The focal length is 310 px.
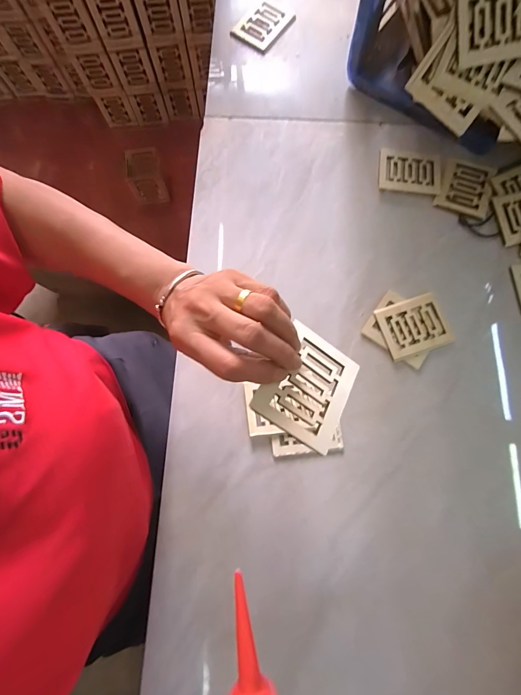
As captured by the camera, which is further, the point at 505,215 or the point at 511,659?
the point at 505,215

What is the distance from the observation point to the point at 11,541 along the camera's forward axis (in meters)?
0.18

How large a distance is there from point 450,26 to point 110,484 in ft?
1.71

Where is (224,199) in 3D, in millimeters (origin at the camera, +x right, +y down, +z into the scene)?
(-47, -195, 410)

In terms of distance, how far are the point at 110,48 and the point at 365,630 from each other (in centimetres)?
93.3

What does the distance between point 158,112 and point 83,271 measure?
0.61 metres

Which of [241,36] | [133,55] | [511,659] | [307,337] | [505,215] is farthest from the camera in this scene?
[133,55]

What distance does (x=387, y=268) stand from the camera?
39.4 centimetres

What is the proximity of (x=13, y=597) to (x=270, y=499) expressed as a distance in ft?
0.74

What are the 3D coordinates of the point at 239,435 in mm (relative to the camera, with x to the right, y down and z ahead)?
(-24, 102, 358)

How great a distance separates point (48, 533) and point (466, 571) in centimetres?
40.3

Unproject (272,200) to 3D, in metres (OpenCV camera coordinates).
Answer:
(0.016, -0.193, 0.409)

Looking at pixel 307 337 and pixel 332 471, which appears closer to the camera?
pixel 307 337

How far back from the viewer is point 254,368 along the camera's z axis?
0.661ft

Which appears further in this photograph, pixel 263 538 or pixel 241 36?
pixel 241 36

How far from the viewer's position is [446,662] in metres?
0.32

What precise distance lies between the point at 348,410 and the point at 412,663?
258 millimetres

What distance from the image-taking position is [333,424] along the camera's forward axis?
0.761 ft

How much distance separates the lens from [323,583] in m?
0.32

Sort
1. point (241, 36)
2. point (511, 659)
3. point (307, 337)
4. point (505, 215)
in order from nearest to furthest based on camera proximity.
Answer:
1. point (307, 337)
2. point (511, 659)
3. point (505, 215)
4. point (241, 36)

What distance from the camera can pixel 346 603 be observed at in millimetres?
319

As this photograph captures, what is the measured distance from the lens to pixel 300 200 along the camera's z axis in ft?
1.35

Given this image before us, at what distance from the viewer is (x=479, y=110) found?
328mm
